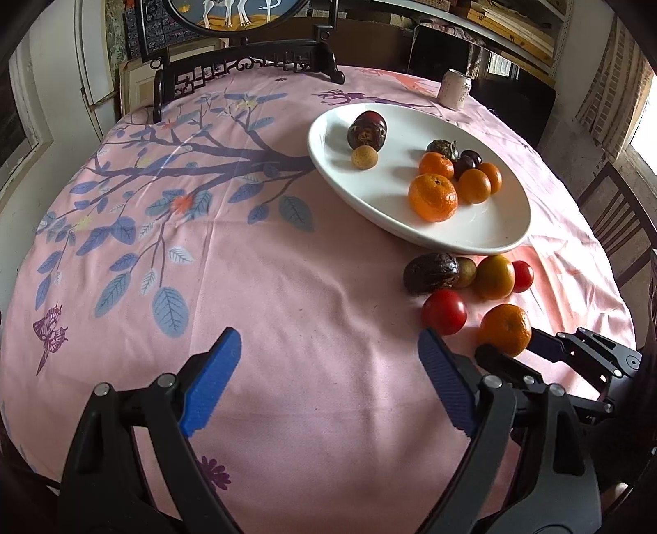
Between the point at [293, 98] and the gripped tangerine located at [506, 330], the one more in the foreground is the gripped tangerine located at [506, 330].
The direct distance between the gripped tangerine located at [506, 330] and the point at [136, 377] works out to 25.3 cm.
The distance between the lens and the point at [256, 233] is 19.3 cm.
Of the point at [221, 71] and the point at [263, 336], the one sitting further away is the point at [221, 71].
The point at [136, 377] has a depth from the camera of 11.7 cm.
The depth at the point at [187, 180] is 22.6 cm.
